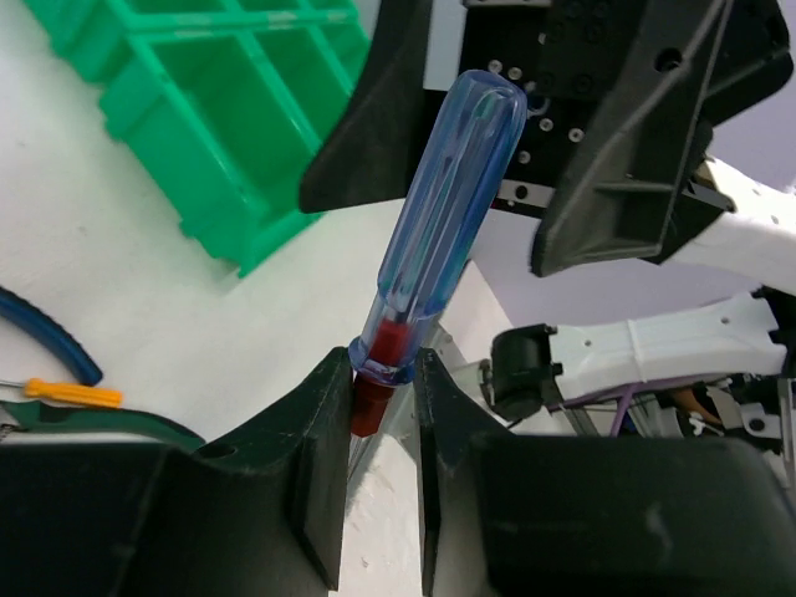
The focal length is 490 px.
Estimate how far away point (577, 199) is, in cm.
13.1
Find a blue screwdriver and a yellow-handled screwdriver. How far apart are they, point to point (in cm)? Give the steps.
Blue screwdriver: at (474, 139), depth ≈ 11.5 cm
Yellow-handled screwdriver: at (34, 388), depth ≈ 26.8 cm
Offset across the image ≈ 23.8 cm
Depth offset = 26.8 - 11.5 = 15.3 cm
Straight-line distance = √(offset across the image² + depth offset²) = √(23.8² + 15.3²) = 28.3 cm
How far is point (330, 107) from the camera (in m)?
0.530
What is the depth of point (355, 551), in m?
0.416
